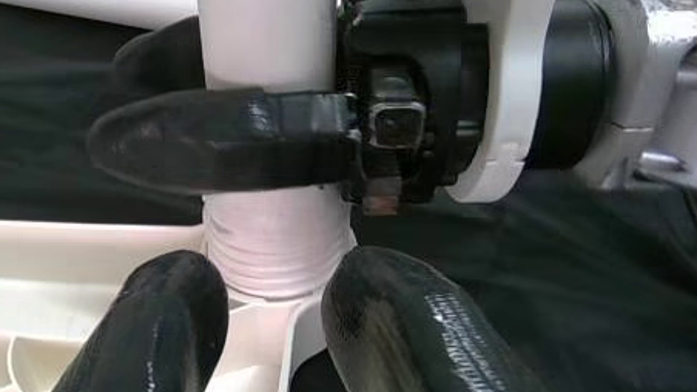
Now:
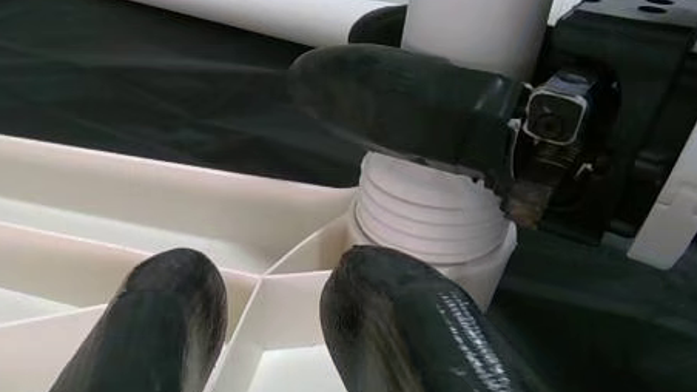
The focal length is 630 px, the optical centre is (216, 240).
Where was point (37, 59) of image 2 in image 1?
out of view
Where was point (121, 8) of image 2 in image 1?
out of view
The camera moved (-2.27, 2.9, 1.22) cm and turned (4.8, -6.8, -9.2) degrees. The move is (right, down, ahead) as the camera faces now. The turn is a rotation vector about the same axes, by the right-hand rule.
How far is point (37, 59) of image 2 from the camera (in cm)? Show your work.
In image 1: out of view, so can't triangulate
Depth by eye ≈ 44.4 cm
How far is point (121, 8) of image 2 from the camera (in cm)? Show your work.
In image 1: out of view, so can't triangulate
Depth by eye ≈ 52.9 cm
